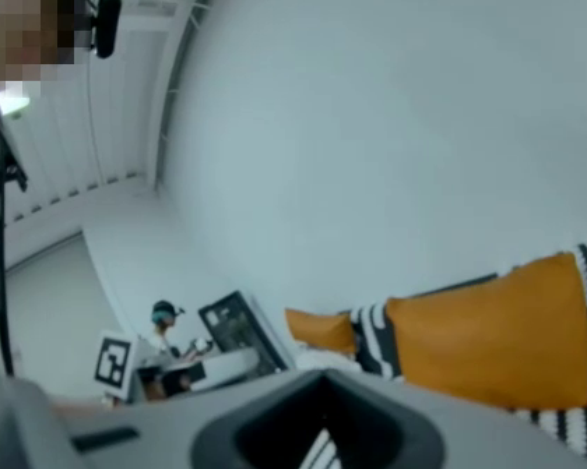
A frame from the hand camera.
<question>Could you work out the distance between pixel [334, 268] and the cushion at pixel [499, 331]? Reply in plain English.</question>
<answer>0.70 m</answer>
<question>Estimate the real-world distance between pixel [452, 197] and pixel [299, 143]. Reply in plain English.</question>
<answer>I get 0.62 m.</answer>
<question>Which is closest to the camera between pixel [204, 170] and the cushion at pixel [499, 331]? Reply in plain English.</question>
<answer>The nearer one is the cushion at pixel [499, 331].</answer>
<question>Depth of pixel [267, 85] from the viewer? Reply in plain English.</question>
<answer>Estimated at 0.91 m.</answer>
<question>Give me the direct distance from pixel [399, 140] to pixel [204, 170]. Reply in plain English.</question>
<answer>Straight line: 1.42 m.</answer>
<question>Determine whether pixel [334, 268] is positioned farther from the camera than pixel [452, 197].</question>
<answer>yes</answer>
<question>please estimate depth for pixel [225, 127]
Reply in plain English.</question>
<answer>Pixel [225, 127] sits about 1.23 m away.</answer>
